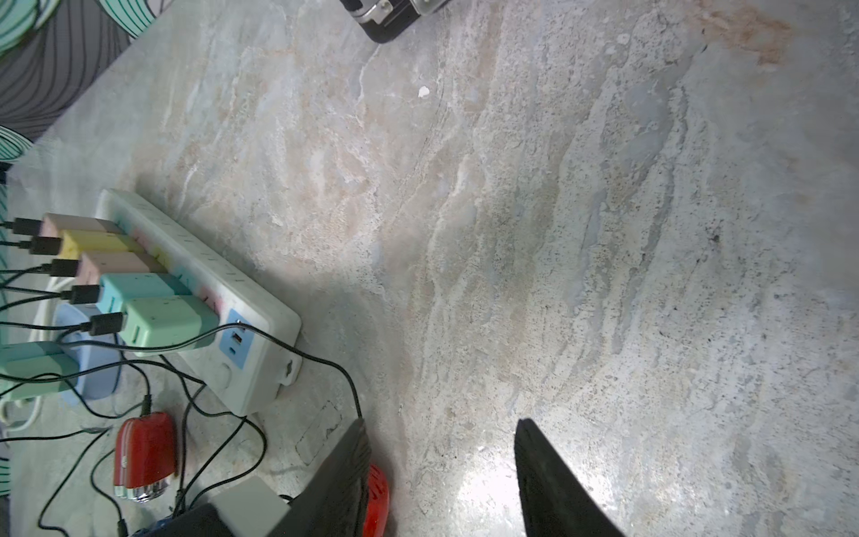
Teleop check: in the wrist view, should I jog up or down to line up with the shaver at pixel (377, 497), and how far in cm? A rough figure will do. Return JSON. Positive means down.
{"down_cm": 12}
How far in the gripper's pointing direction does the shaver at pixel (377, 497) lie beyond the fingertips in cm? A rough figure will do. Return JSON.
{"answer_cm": 5}
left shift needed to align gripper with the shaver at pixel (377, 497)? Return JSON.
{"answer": true}
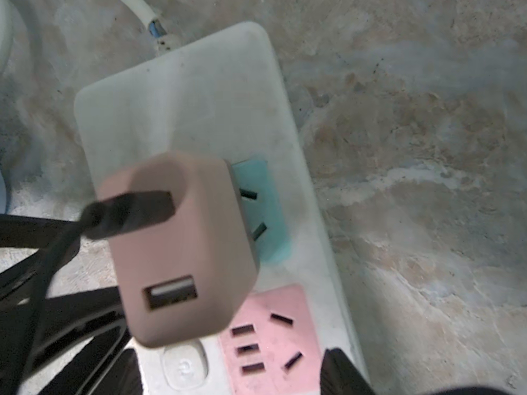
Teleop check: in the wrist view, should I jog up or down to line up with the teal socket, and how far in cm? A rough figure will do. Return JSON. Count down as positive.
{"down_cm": -2}
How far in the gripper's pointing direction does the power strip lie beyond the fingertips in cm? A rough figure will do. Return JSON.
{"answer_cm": 6}
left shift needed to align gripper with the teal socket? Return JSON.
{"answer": false}
